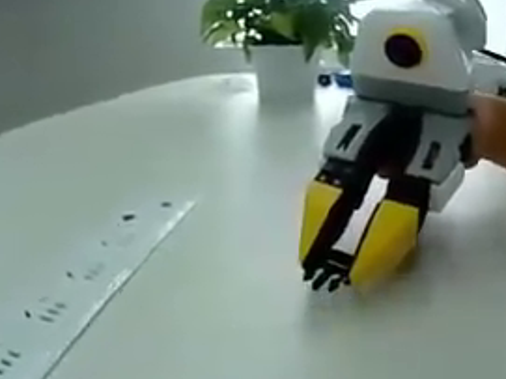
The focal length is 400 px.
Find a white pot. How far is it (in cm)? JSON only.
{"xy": [286, 79], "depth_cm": 81.0}
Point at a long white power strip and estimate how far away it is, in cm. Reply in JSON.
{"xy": [21, 363], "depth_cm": 15.7}
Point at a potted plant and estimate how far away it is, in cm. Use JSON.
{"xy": [286, 12], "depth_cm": 67.6}
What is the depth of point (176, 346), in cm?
17.5
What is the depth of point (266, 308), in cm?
20.0
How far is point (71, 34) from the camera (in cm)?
209.2
